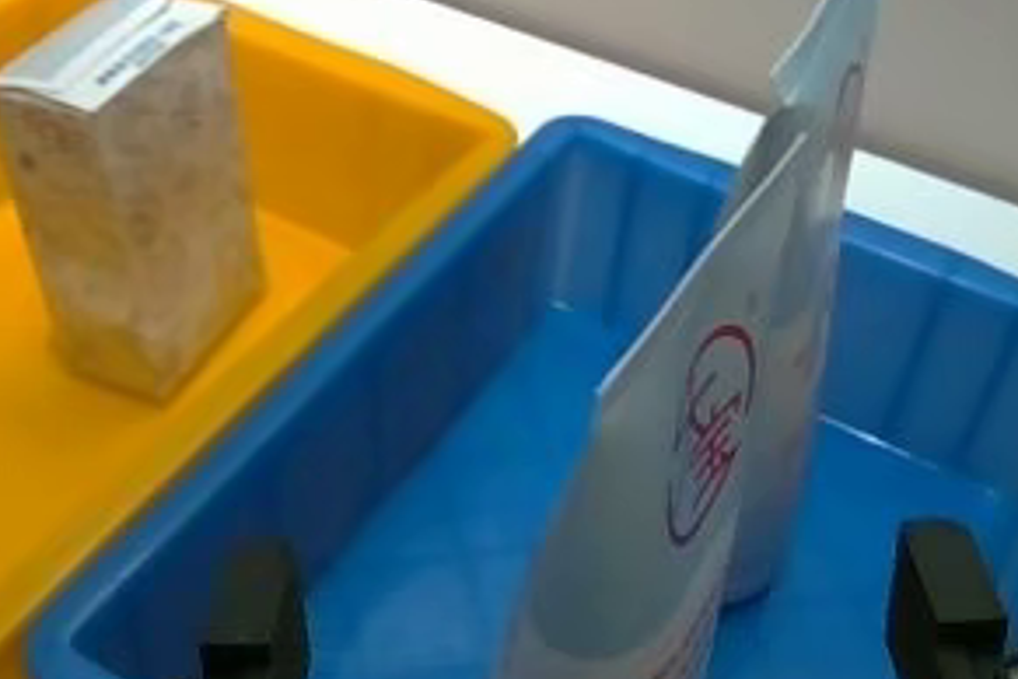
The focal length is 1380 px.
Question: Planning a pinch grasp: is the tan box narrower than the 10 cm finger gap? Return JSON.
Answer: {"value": true}

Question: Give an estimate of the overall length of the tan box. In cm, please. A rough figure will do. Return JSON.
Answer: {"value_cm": 11}

